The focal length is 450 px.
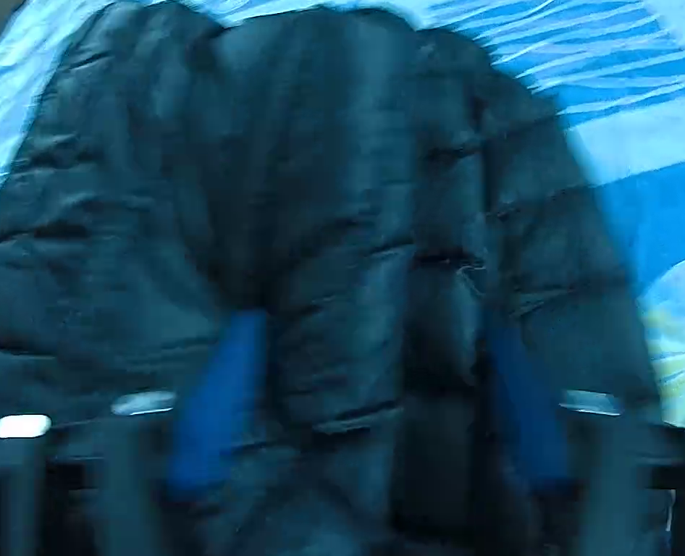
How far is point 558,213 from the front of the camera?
0.437ft

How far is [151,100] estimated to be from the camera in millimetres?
136

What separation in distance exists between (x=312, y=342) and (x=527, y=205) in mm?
81

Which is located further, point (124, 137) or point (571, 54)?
point (571, 54)

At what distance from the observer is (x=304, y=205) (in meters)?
0.130

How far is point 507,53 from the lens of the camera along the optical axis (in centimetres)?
23.3

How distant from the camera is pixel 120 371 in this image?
4.57 inches

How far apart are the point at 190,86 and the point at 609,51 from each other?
0.238m

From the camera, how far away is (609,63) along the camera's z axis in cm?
20.6

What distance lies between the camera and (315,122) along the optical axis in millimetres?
132

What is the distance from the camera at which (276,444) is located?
0.113m

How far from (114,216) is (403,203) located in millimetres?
93

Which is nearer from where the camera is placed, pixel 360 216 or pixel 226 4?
pixel 360 216

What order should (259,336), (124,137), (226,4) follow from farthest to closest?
(226,4) → (124,137) → (259,336)

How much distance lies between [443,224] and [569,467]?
8.6 centimetres

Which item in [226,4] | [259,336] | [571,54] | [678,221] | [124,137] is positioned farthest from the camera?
[226,4]

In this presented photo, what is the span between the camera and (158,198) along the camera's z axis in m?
0.132

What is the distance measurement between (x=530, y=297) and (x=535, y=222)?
0.086 ft

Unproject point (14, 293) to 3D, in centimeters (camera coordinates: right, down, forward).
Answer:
(-11.3, 1.1, 12.5)

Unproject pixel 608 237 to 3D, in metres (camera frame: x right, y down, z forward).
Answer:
(0.086, -0.010, 0.127)

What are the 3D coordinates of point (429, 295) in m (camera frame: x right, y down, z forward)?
(0.024, 0.005, 0.125)

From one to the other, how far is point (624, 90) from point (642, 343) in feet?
0.549

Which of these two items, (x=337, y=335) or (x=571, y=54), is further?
(x=571, y=54)
